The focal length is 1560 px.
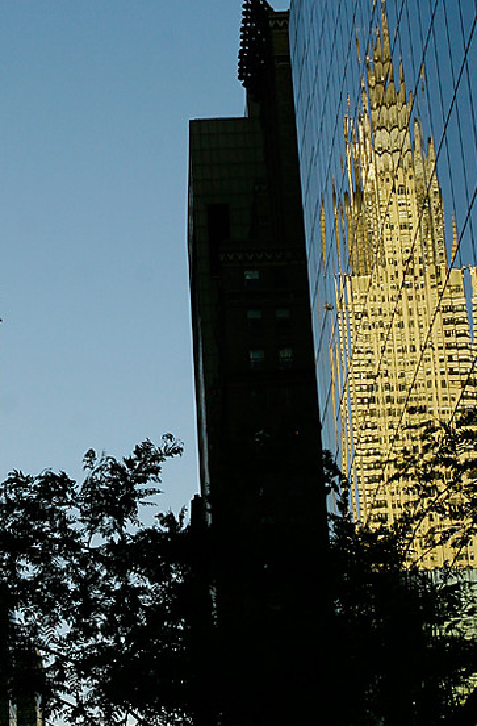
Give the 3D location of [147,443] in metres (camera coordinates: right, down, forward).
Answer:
(-1.86, 1.66, 32.13)

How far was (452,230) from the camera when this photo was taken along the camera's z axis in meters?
41.4

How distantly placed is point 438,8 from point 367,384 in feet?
60.1

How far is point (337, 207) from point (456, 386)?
28.0 meters

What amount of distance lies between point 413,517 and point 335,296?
36.3 meters

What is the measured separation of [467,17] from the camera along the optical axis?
38.4 meters

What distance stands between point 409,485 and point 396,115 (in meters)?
12.1

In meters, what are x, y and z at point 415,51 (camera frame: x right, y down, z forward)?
(5.24, -9.18, 46.15)

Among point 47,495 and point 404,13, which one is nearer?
point 47,495

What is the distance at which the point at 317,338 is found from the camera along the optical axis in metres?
76.8

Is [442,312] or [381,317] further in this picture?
[381,317]

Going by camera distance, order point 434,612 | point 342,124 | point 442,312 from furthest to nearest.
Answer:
1. point 342,124
2. point 442,312
3. point 434,612

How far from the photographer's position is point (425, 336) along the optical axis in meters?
45.8

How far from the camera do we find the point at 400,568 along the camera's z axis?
106 ft

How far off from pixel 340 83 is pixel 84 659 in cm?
3929

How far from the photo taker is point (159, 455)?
32.2m

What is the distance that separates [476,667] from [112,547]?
7.41m

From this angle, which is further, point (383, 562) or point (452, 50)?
point (452, 50)

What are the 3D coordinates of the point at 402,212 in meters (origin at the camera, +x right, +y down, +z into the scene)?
(5.21, -4.78, 49.75)

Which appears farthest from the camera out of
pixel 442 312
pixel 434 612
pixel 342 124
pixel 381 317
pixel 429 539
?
pixel 342 124

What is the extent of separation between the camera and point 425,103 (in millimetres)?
44691

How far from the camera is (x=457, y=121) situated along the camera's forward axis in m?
40.1

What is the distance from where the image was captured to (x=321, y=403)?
74.8 meters
